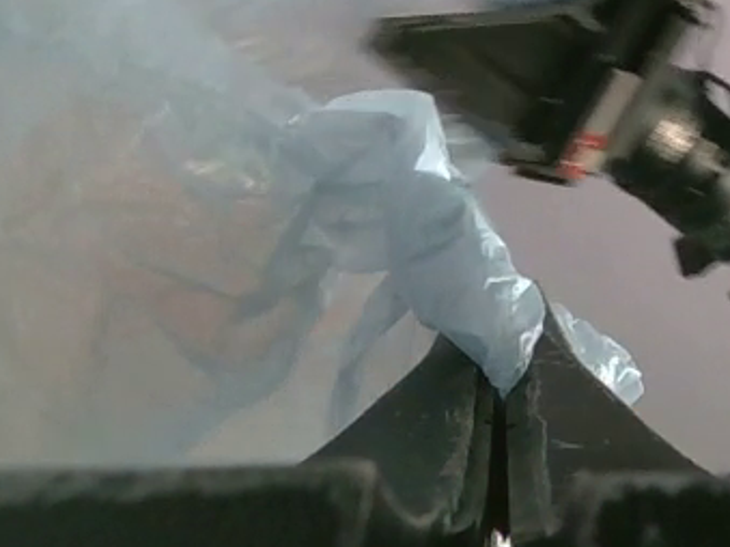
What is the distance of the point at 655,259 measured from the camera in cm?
87.7

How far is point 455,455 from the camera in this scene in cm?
8.0

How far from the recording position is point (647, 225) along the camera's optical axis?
0.873 metres

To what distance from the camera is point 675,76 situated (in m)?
0.366

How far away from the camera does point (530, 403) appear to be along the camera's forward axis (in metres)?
0.092

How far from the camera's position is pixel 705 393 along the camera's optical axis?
88.7 cm

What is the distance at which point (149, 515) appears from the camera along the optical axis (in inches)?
1.39

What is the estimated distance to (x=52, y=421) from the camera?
17.7 centimetres

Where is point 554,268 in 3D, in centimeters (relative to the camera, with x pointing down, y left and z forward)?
(-0.6, -19.5, 93.2)

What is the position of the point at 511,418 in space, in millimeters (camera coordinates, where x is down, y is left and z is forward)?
(14, -15, 93)

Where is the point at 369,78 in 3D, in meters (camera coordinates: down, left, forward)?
(-0.076, -0.003, 0.360)

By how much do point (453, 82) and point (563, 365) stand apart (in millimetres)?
271

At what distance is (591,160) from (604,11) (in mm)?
64

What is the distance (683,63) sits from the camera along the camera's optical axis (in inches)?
14.67
